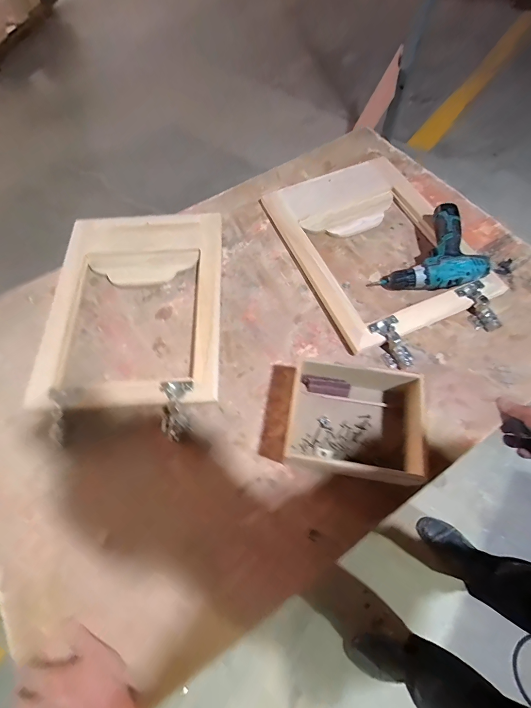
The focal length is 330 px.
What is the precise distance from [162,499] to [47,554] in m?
0.193

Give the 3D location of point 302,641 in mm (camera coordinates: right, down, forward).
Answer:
(123, 951, 1093)

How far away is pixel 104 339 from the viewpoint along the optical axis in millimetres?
683

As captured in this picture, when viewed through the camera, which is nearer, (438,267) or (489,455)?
(438,267)

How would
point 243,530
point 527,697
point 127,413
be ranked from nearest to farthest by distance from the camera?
point 243,530
point 127,413
point 527,697

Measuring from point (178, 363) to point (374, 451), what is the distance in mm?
403

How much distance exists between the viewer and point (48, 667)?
45.2 centimetres

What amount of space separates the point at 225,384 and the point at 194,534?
258mm

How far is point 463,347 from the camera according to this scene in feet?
2.202

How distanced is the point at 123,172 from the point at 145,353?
6.740ft

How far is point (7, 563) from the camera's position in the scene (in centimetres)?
52.1

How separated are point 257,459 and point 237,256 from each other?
459mm

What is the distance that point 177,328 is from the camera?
70.1 cm

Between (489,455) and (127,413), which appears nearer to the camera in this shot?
(127,413)

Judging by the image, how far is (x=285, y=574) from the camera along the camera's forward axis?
20.63 inches

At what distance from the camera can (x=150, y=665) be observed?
0.451 m

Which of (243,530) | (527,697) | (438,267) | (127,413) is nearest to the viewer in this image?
(243,530)

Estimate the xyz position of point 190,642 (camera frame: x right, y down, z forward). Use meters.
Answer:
(-0.104, 0.404, 0.463)

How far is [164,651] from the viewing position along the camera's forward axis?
1.506 feet

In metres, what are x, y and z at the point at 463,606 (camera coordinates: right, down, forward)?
(0.674, 0.861, 1.125)

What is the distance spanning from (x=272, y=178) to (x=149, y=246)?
1.222 feet

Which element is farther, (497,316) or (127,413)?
(497,316)

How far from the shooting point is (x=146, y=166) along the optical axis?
216.4cm
